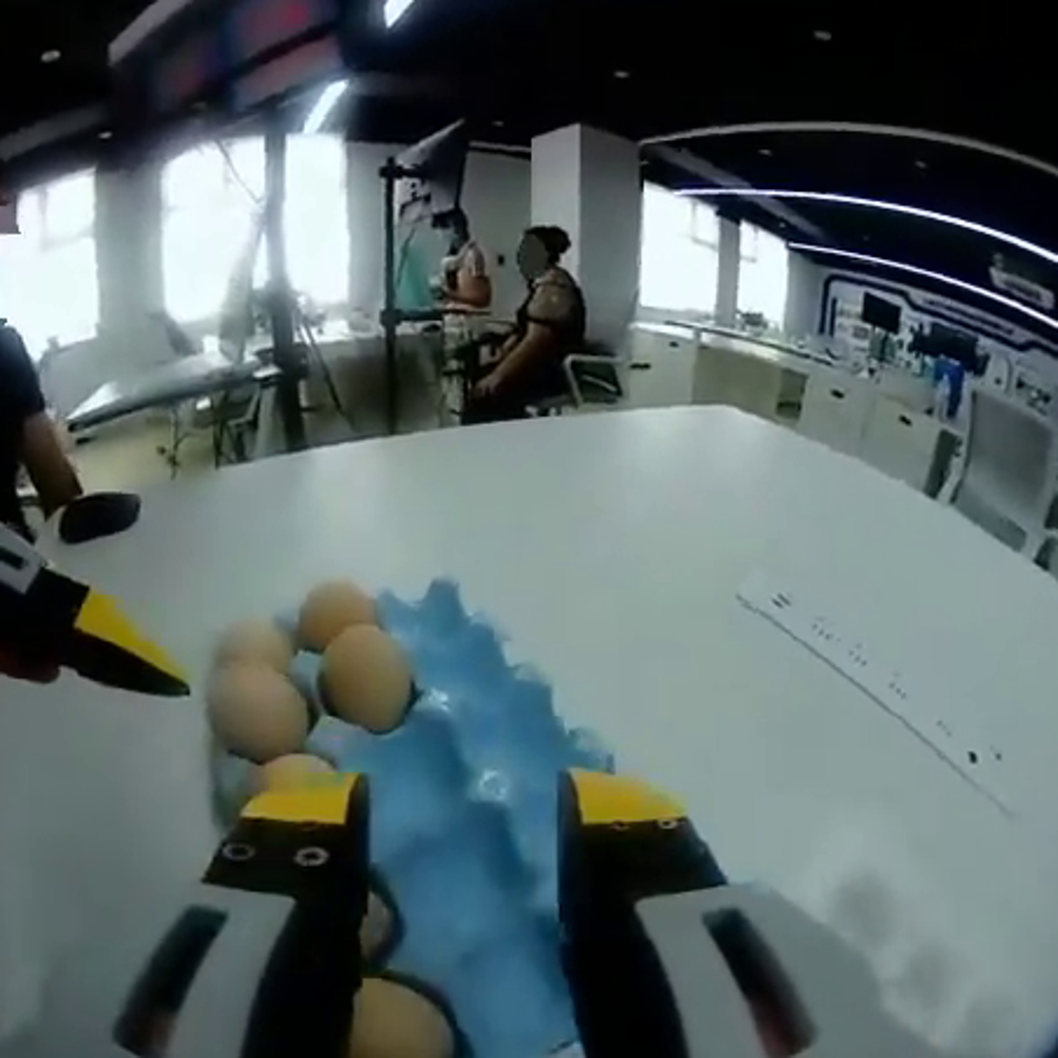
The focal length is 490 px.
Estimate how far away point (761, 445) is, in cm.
68.1
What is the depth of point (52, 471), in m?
0.579
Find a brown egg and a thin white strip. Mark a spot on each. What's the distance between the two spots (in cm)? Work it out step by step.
Brown egg: at (340, 605), depth ≈ 24.1 cm
Thin white strip: at (729, 190), depth ≈ 403.4 cm
Difference in the image plane ≈ 527.2 cm
Depth difference = 403.4 - 24.1 = 379.3 cm
Total distance = √(difference in the image plane² + depth difference²) = √(527.2² + 379.3²) = 649.5 cm
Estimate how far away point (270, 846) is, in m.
0.065
